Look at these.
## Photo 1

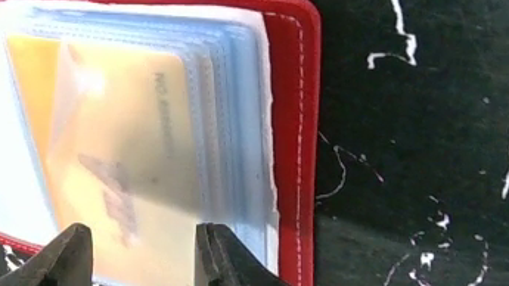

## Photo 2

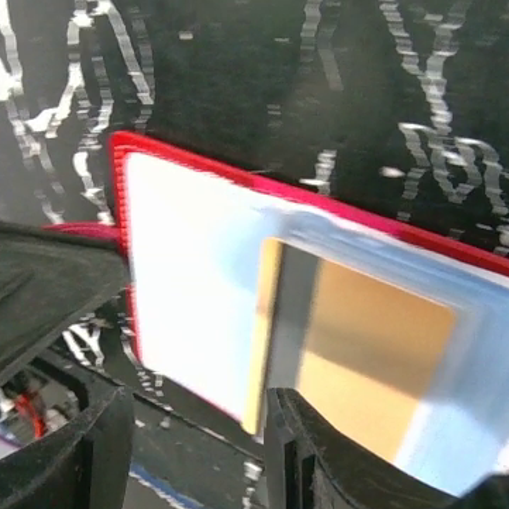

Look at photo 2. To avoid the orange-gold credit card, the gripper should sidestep left.
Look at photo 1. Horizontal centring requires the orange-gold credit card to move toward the right.
